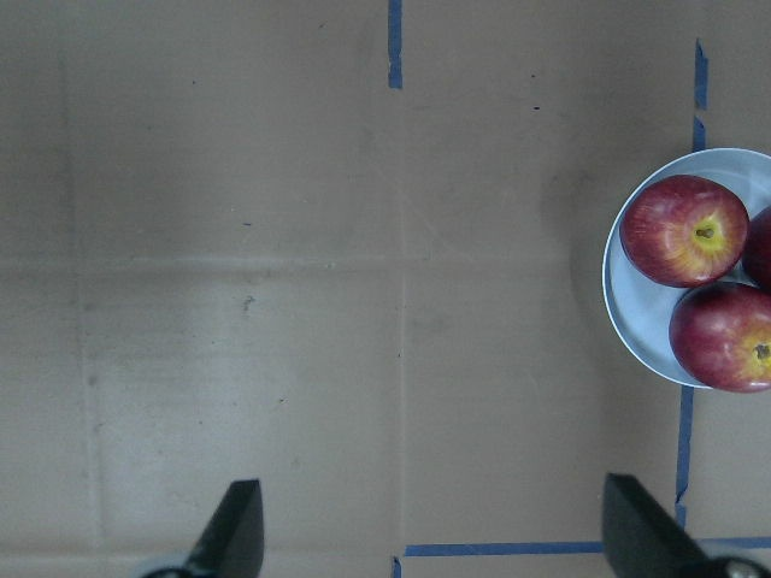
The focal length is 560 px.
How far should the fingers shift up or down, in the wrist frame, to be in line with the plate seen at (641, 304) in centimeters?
It's 1.9 centimetres up.
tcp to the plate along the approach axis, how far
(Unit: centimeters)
Something like 27.8 centimetres.
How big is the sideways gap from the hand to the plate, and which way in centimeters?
Just about 18.2 centimetres right.
